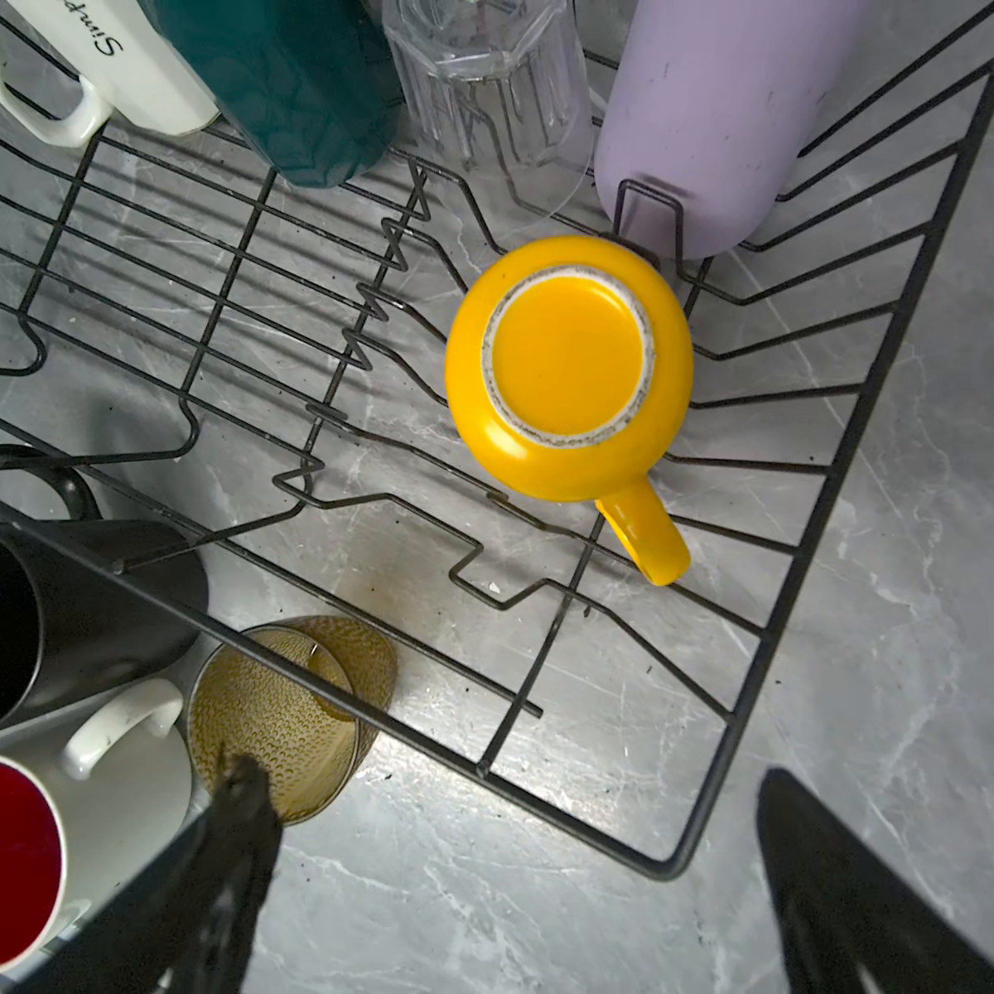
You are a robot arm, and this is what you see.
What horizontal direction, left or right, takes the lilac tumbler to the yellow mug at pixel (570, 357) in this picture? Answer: Left
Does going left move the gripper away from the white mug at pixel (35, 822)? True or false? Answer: False
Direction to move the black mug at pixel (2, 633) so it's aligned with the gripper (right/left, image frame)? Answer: Right
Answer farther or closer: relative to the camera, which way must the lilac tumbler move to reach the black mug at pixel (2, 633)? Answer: Farther
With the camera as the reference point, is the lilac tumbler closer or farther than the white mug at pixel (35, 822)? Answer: Closer
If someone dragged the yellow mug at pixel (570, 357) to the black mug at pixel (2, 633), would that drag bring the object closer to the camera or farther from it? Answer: Farther
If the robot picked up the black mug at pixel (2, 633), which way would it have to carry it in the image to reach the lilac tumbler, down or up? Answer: Up
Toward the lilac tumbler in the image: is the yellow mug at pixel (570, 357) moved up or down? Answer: Up
